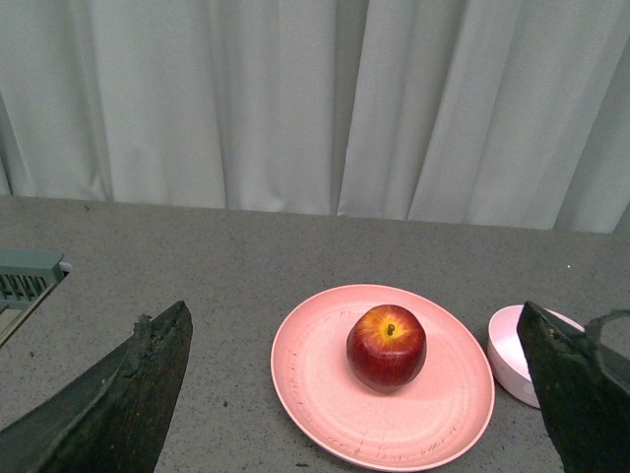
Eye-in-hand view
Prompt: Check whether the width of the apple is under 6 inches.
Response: yes

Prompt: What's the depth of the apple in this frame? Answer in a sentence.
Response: I'd estimate 14.6 inches.

